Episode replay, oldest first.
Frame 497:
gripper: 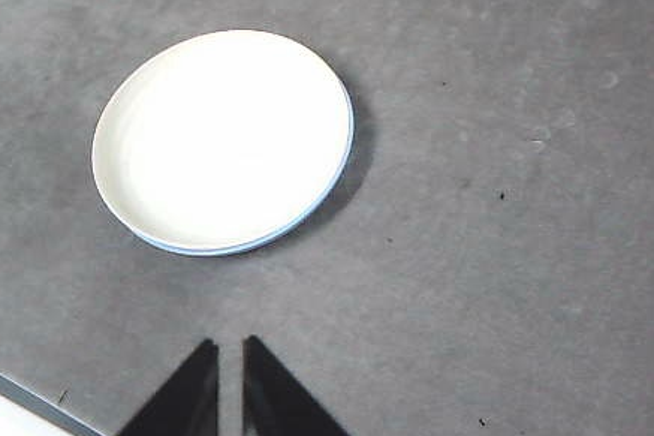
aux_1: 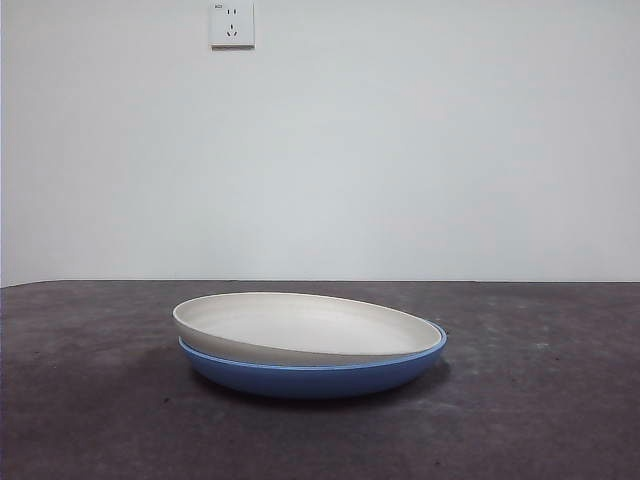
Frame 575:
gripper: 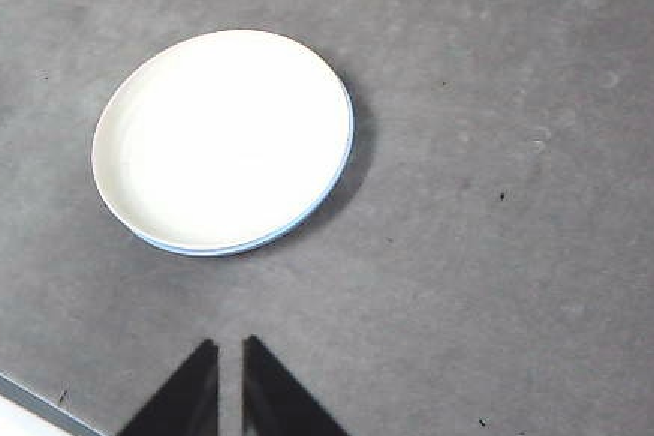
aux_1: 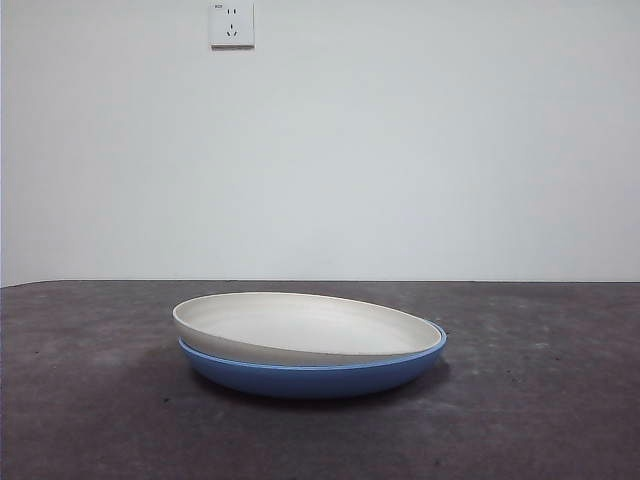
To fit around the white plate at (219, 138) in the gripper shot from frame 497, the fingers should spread 19.7 cm.
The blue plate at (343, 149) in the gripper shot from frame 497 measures 19.7 cm across.
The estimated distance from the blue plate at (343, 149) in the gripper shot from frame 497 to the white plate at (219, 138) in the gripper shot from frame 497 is 10.5 cm.
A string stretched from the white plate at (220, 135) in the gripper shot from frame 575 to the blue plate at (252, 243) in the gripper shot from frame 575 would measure 11.5 cm.
